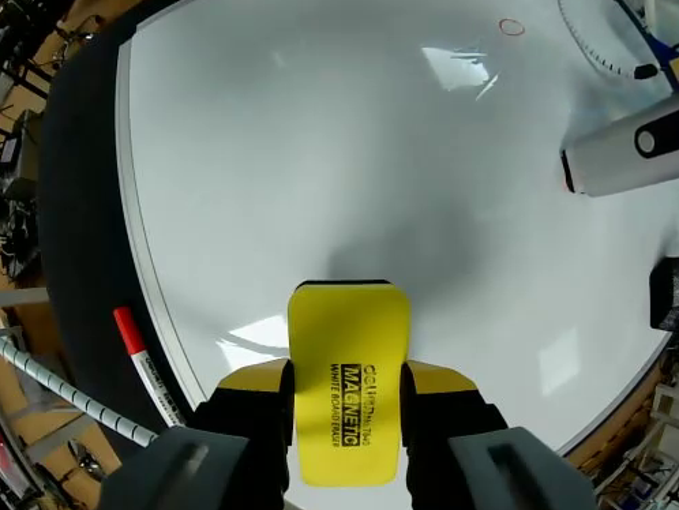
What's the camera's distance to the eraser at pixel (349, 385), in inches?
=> 3.9 inches.
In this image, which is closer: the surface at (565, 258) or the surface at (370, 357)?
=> The surface at (370, 357).
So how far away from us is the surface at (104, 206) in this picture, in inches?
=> 7.0 inches.
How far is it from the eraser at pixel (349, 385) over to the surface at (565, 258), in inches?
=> 7.7 inches.
